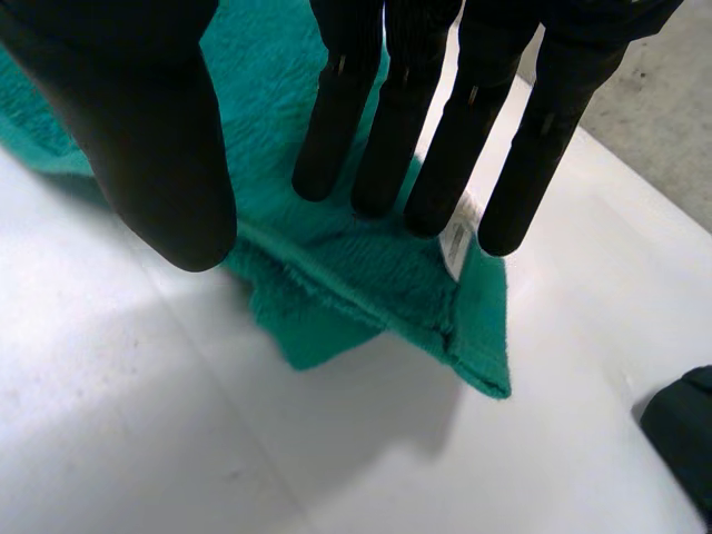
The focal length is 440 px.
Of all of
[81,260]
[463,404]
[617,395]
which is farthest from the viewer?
[617,395]

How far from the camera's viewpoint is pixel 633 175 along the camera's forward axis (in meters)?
0.493

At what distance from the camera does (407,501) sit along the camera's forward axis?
131 millimetres

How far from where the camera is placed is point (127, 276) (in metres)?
0.139

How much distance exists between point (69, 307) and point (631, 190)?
493mm

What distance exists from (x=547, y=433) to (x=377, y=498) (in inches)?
3.27

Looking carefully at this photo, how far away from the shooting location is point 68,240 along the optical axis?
13.9cm

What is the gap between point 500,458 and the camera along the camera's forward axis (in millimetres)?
155

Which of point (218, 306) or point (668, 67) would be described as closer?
point (218, 306)

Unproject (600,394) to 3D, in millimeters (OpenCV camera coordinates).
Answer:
(115, 61, 201)

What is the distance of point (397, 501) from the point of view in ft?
0.426

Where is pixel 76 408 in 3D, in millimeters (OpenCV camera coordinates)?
(-70, 37, 111)

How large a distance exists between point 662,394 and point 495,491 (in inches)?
3.95

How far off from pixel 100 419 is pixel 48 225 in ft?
0.223

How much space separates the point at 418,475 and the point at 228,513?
0.060 meters

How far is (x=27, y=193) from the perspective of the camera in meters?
0.143

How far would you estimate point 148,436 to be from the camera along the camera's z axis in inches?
4.46

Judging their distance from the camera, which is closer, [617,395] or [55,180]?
[55,180]

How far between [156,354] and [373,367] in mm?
72

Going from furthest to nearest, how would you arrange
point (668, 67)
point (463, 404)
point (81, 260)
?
point (668, 67) → point (463, 404) → point (81, 260)

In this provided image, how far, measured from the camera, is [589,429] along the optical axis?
18.3 centimetres

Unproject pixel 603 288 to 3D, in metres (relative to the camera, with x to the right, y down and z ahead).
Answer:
(0.156, 0.016, 0.270)
